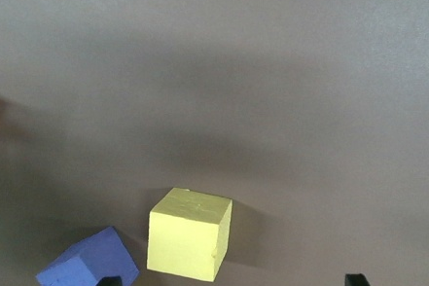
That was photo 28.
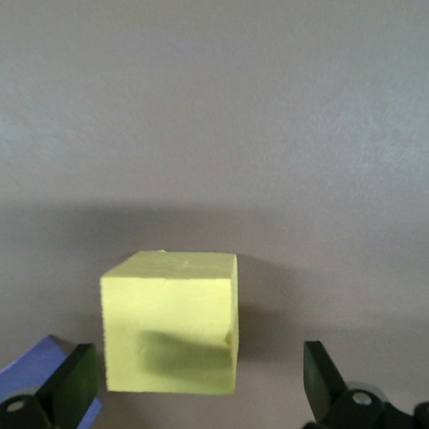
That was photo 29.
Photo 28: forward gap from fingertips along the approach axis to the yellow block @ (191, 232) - 16 cm.
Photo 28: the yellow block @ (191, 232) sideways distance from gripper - Left: 5 cm.
